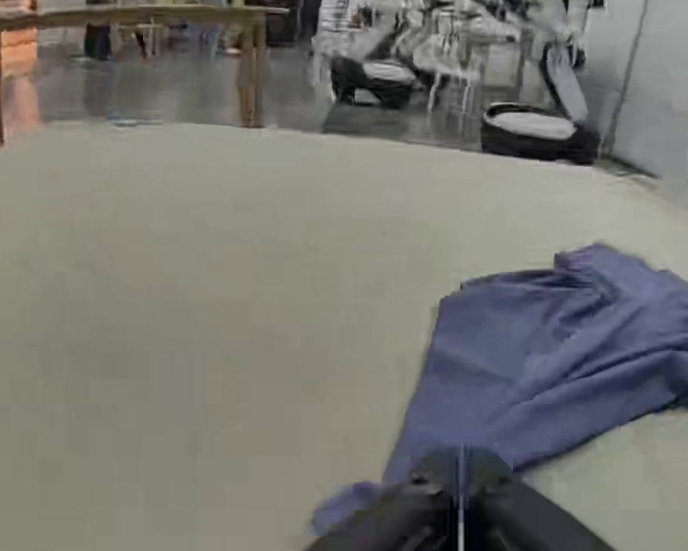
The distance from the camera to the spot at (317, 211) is 28.5 in.
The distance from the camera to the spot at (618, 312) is 18.1 in.
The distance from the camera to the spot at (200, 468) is 12.1 in.
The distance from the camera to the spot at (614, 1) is 120.2 in.
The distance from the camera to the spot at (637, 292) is 19.9 in.
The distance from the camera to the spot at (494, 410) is 13.6 in.
